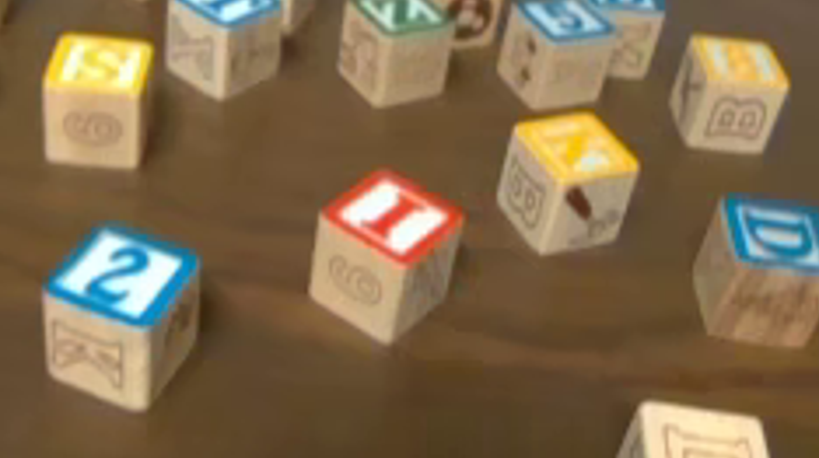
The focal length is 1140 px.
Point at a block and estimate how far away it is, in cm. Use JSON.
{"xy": [127, 284], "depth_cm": 27.9}
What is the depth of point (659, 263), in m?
0.360
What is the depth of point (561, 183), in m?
0.342
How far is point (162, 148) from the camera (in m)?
0.376
